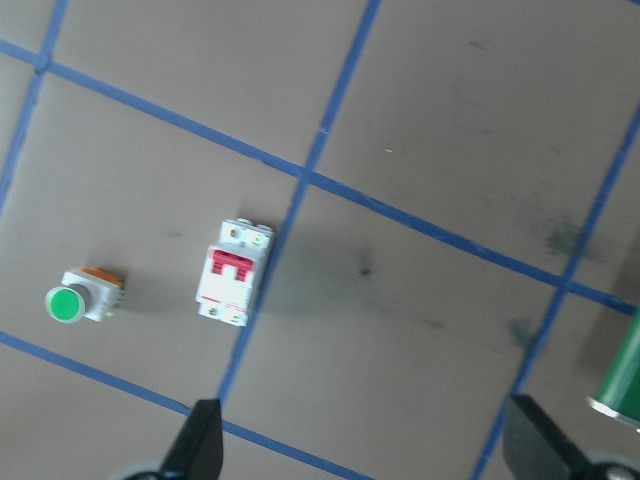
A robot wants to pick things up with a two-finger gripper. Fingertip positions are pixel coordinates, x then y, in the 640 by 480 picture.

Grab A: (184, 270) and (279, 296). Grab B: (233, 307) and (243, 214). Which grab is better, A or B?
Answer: A

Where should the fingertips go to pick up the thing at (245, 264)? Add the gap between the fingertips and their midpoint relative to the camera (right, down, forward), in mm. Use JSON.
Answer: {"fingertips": [[202, 257], [271, 279]], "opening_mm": 60, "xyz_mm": [-74, 26, 388]}

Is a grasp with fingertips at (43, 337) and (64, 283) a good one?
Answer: No

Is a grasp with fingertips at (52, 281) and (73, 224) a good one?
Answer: No

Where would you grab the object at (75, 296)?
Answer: [[76, 322], [95, 265]]

